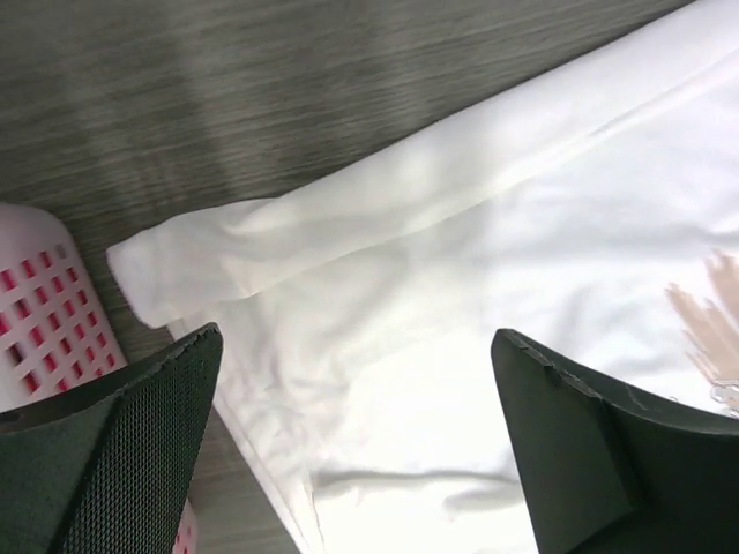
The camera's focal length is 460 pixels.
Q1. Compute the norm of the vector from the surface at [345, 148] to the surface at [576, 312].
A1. 130 millimetres.

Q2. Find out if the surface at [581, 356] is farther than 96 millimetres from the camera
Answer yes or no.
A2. Yes.

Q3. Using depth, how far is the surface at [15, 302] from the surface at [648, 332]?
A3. 258 millimetres.

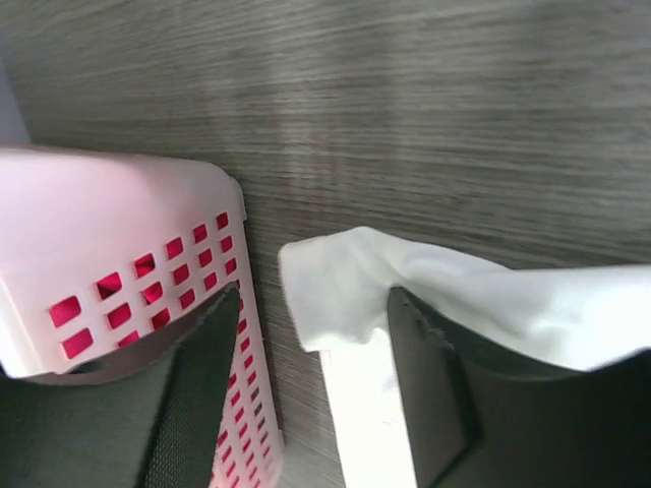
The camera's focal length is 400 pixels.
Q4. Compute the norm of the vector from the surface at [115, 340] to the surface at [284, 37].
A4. 115 millimetres.

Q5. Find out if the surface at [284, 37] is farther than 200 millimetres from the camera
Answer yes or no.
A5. No.

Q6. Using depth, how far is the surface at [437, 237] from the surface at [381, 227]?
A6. 21 millimetres.

